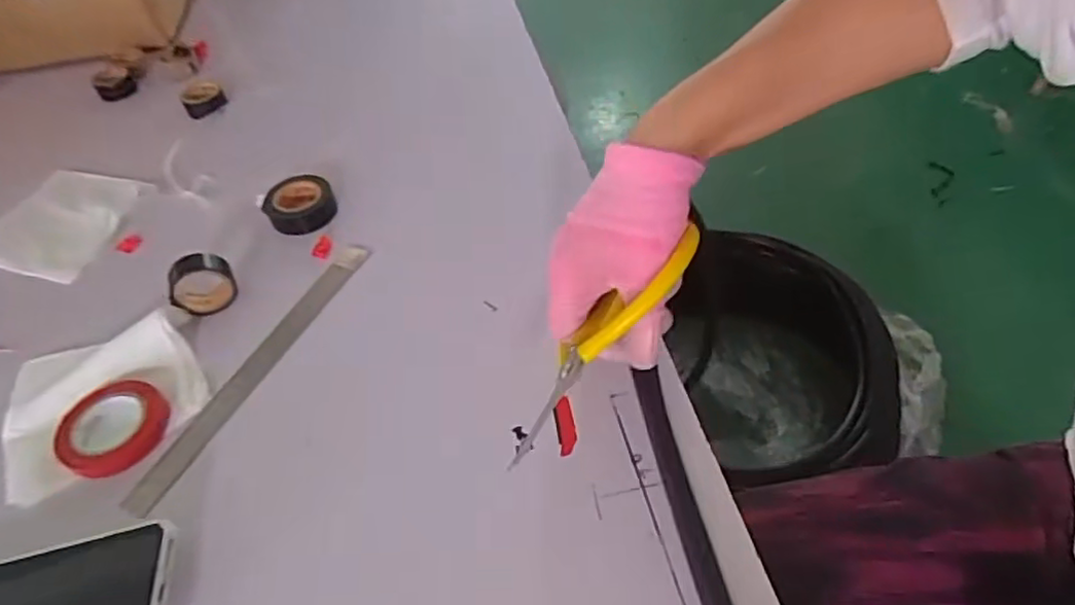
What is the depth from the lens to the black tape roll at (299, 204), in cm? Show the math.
Edges: (260, 205), (338, 206)
Actual size parallel to the image plane: about 6.1 cm
Size in the image = sqrt((338 - 260)^2 + (206 - 205)^2) = 78 px
Focal length: about 670 px
Depth = focal length * actual size / size in the image = 670 * 6.1 / 78 = 52.4 cm
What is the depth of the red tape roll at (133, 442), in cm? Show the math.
Edges: (63, 466), (159, 390)
Actual size parallel to the image plane: about 7.4 cm
Size in the image = sqrt((159 - 63)^2 + (466 - 390)^2) = 122 px
Depth = focal length * actual size / size in the image = 670 * 7.4 / 122 = 40.6 cm
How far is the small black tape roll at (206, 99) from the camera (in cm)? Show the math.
Edges: (183, 107), (223, 87)
Actual size parallel to the image plane: about 4.2 cm
Size in the image = sqrt((223 - 183)^2 + (107 - 87)^2) = 45 px
Depth = focal length * actual size / size in the image = 670 * 4.2 / 45 = 62.5 cm
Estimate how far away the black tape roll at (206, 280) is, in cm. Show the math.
Edges: (167, 284), (237, 284)
Actual size parallel to the image plane: about 4.8 cm
Size in the image = 237 - 167 = 70 px
Depth = focal length * actual size / size in the image = 670 * 4.8 / 70 = 45.9 cm
